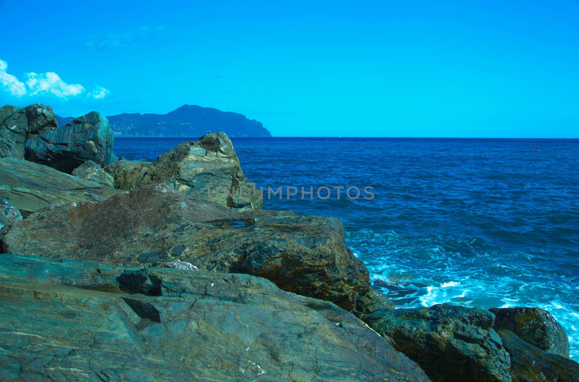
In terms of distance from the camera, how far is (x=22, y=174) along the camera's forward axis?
9008mm

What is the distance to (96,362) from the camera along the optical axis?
2.73 m

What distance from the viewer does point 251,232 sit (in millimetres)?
5605

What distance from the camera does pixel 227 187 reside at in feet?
37.0

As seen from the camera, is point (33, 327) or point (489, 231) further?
point (489, 231)

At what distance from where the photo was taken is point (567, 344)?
6828 millimetres

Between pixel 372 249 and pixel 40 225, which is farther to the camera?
pixel 372 249

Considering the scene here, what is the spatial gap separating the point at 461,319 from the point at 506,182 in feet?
73.7

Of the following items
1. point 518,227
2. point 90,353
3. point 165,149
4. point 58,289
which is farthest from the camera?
point 165,149

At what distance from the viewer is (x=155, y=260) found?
17.0 ft

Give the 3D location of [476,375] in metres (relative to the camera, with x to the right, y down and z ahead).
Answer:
(2.16, 2.13, 4.68)

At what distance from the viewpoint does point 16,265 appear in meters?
4.14

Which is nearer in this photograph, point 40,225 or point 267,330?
point 267,330

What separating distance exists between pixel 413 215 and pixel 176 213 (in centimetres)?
1117

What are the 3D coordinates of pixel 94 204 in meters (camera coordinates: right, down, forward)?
(-3.04, 0.21, 6.32)

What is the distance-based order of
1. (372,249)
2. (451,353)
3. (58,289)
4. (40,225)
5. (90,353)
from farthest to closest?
(372,249), (40,225), (451,353), (58,289), (90,353)

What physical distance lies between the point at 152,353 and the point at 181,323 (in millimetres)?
381

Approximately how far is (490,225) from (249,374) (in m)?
13.1

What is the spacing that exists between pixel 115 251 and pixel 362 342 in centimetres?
340

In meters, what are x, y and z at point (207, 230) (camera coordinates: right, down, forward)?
(-1.16, 0.57, 5.75)

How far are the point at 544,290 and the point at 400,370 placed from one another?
7270mm

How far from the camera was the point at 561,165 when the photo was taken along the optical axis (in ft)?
121

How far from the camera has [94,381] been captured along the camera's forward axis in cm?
261
